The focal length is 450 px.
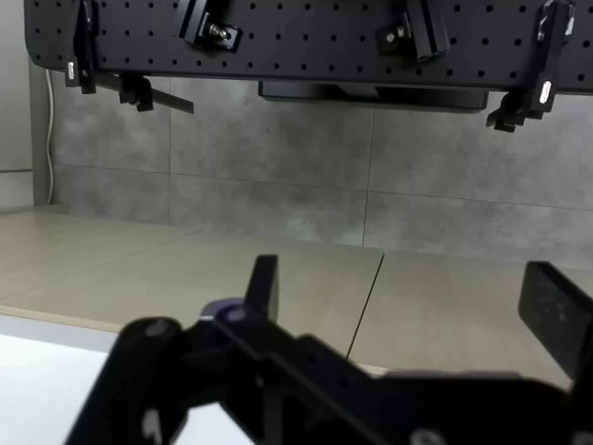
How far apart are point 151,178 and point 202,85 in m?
0.350

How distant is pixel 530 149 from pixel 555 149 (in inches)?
2.41

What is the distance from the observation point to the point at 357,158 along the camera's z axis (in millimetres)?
1324

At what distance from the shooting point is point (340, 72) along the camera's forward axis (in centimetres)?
59.9

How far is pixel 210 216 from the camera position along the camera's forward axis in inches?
58.18

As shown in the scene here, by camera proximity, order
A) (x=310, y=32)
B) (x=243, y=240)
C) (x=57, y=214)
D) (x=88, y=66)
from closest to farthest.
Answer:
(x=310, y=32) < (x=88, y=66) < (x=243, y=240) < (x=57, y=214)

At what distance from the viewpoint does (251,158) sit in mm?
1414

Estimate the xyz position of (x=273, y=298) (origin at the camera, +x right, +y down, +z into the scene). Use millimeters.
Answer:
(-7, 23, 138)

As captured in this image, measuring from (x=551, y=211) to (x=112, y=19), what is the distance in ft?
3.696

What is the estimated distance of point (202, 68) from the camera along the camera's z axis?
0.654 metres

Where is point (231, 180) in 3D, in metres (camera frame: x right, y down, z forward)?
(-0.205, -0.131, 1.441)

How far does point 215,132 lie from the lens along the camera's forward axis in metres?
1.435

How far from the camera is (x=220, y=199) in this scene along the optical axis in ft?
4.789

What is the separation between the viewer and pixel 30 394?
49.4 cm

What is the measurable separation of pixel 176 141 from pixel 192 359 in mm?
1442

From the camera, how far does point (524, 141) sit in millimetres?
1200

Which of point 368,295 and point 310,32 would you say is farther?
point 368,295

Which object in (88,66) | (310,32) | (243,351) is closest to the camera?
(243,351)

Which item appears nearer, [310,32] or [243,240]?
[310,32]

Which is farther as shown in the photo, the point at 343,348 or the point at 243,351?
the point at 343,348

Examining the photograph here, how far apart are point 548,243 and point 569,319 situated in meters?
1.249

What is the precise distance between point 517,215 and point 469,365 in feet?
2.793

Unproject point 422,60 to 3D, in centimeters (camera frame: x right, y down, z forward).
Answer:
(15.6, -20.0, 55.3)
